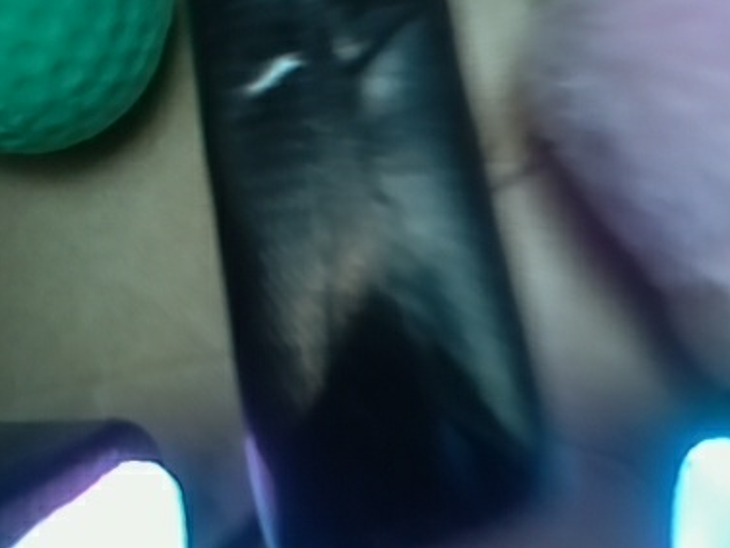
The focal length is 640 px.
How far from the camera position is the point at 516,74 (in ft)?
0.30

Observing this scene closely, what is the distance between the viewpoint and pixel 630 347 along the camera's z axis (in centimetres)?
9.1

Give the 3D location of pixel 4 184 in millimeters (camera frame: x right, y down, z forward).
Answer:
(-55, -13, 97)

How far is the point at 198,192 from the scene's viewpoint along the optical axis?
9.4 centimetres

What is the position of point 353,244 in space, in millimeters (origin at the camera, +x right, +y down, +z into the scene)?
(-1, -2, 48)

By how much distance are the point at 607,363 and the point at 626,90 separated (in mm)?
45

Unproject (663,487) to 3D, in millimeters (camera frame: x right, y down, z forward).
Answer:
(43, 31, 91)

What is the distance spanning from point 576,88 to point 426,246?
0.094ft

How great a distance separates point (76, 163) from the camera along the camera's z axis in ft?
0.31

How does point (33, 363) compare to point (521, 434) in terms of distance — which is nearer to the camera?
point (521, 434)

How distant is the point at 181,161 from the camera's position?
0.310 feet

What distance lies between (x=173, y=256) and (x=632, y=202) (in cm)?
6.4

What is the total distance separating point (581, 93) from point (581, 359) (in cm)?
4.3

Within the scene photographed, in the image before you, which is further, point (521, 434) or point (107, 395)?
point (107, 395)

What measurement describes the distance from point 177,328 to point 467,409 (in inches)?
2.31

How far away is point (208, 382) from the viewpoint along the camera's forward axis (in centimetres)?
9.4

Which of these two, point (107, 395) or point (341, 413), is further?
point (107, 395)

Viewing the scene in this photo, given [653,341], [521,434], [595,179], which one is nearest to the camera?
[521,434]

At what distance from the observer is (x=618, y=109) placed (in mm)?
60

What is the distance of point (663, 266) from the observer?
67mm

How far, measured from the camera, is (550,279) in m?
0.09

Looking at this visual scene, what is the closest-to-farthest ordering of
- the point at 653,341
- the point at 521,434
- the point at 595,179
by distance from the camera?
the point at 521,434 → the point at 595,179 → the point at 653,341

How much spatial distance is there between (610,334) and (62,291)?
0.265 feet
